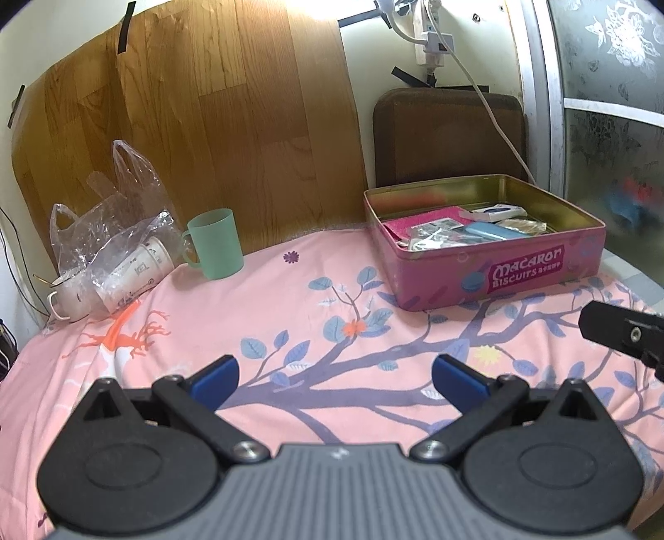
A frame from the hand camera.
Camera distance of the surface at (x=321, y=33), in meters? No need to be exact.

0.41 meters

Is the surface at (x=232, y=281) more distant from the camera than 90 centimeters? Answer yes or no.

no

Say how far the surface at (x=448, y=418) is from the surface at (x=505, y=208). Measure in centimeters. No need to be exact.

43 centimeters

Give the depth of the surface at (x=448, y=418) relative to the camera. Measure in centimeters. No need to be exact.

21 centimeters

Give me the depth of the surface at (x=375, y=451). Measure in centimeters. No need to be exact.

6 centimeters

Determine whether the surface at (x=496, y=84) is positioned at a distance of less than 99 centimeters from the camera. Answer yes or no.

yes

